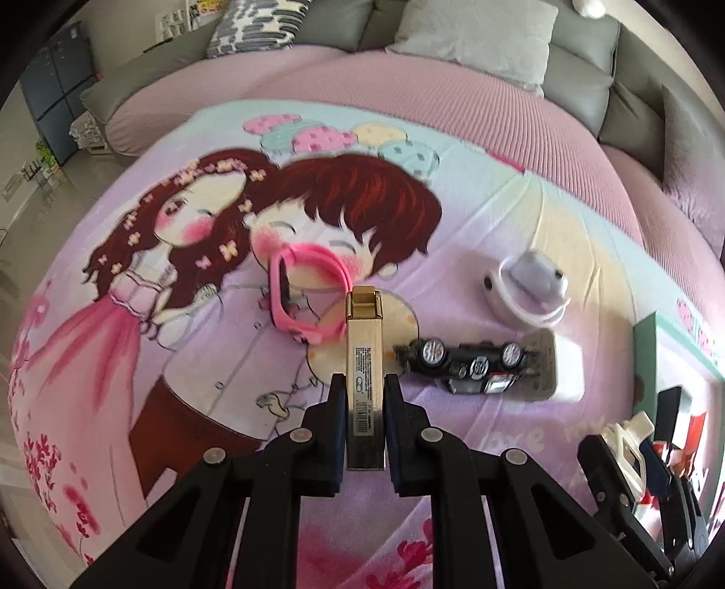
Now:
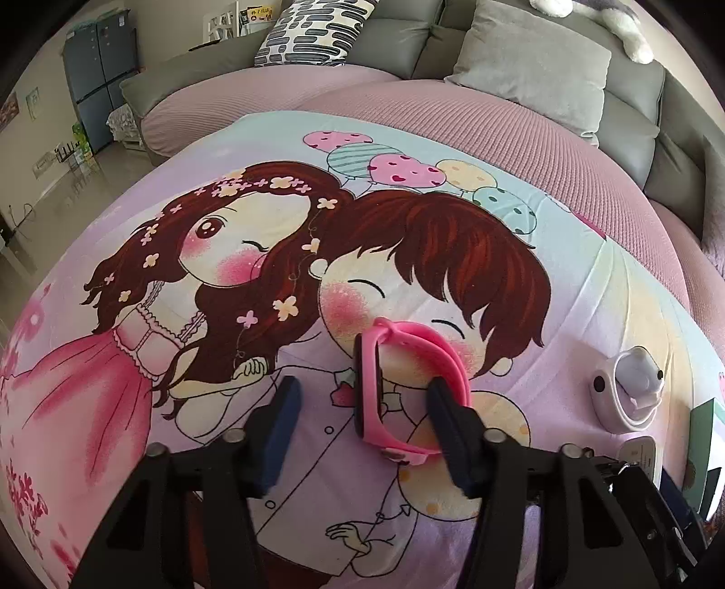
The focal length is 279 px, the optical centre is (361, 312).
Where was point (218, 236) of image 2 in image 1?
[181, 211]
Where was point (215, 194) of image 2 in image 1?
[177, 182]
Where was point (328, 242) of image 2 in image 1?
[257, 202]
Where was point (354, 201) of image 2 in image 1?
[277, 170]
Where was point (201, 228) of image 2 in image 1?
[169, 208]
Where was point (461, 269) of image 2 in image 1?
[356, 205]
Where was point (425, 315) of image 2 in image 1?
[324, 239]
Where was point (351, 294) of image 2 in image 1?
[271, 233]
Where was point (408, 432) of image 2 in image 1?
[313, 322]
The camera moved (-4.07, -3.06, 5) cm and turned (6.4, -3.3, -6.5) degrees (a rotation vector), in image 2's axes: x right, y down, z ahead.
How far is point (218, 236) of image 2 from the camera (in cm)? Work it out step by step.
Same point in image 1: (181, 211)
Lens distortion: too large to triangulate
Depth ≈ 15.4 cm
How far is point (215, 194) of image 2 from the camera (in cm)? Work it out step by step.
Same point in image 1: (177, 182)
Lens distortion: too large to triangulate
Depth ≈ 17.6 cm
